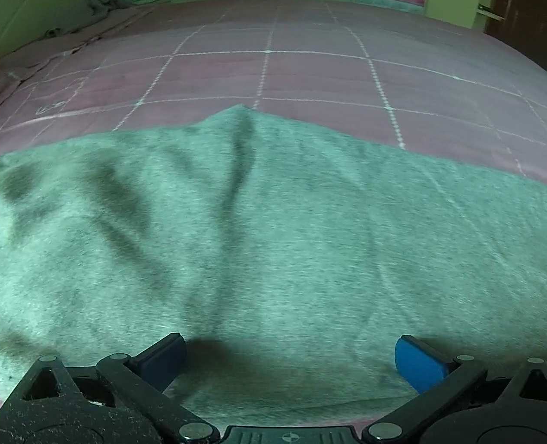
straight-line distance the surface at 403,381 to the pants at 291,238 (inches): 4.2
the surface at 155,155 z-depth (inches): 9.9
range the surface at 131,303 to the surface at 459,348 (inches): 7.3
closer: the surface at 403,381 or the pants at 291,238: surface at 403,381
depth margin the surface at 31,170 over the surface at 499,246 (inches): 1.3
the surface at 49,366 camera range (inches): 3.0
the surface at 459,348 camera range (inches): 5.6
